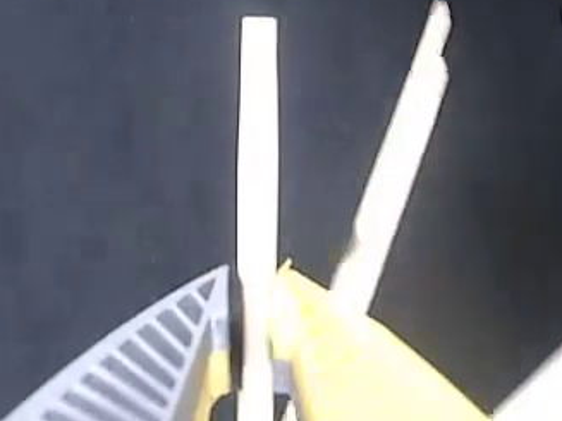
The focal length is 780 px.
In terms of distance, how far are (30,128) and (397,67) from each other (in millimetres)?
118

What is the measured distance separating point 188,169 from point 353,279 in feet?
0.211

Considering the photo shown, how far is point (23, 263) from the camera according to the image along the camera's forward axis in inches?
9.84

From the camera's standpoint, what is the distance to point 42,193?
24.8 cm

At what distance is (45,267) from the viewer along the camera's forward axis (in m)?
0.250

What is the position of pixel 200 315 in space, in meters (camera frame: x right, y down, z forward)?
(-0.012, 0.016, 0.122)

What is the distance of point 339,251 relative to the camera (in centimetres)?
25.4

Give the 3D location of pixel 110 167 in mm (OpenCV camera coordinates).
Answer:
(-54, -14, 248)

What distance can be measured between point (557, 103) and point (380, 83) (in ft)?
0.191

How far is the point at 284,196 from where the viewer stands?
25.1 centimetres

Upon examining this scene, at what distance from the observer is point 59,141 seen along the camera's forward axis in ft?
0.807

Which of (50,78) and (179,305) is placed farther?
(50,78)

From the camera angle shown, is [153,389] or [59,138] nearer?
[153,389]

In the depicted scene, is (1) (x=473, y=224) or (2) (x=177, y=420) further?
(1) (x=473, y=224)

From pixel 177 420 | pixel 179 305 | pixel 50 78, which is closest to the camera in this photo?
pixel 177 420

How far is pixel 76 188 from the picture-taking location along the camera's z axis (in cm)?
24.8

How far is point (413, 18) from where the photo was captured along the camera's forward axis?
9.72 inches

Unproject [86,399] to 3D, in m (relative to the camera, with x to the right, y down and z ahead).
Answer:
(-0.024, 0.024, 0.100)

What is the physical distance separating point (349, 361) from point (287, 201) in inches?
5.66

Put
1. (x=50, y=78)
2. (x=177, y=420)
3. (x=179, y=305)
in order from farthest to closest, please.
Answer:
1. (x=50, y=78)
2. (x=179, y=305)
3. (x=177, y=420)

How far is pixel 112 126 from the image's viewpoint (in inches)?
9.69

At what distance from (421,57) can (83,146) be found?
0.365ft

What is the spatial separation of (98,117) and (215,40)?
44 mm
